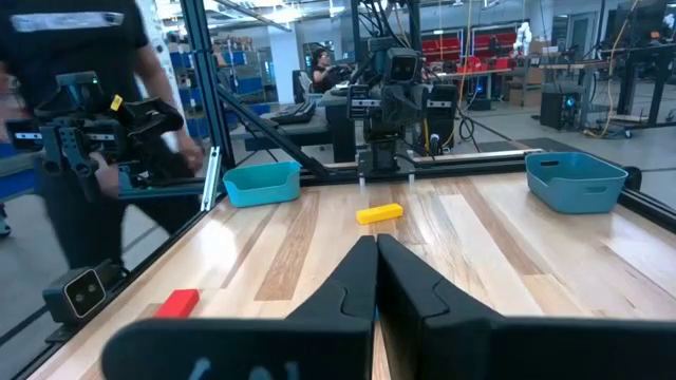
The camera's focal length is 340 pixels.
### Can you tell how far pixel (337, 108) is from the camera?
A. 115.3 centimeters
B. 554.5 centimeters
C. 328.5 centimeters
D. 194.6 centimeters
A. 115.3 centimeters

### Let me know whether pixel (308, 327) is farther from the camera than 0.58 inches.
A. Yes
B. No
A. Yes

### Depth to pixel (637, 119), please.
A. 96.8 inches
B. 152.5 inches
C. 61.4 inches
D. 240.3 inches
B. 152.5 inches

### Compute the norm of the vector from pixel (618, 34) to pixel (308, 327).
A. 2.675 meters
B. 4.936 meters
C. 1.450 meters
B. 4.936 meters

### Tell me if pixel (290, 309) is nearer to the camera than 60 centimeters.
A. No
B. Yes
B. Yes

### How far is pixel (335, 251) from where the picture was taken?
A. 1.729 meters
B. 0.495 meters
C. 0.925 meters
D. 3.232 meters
B. 0.495 meters

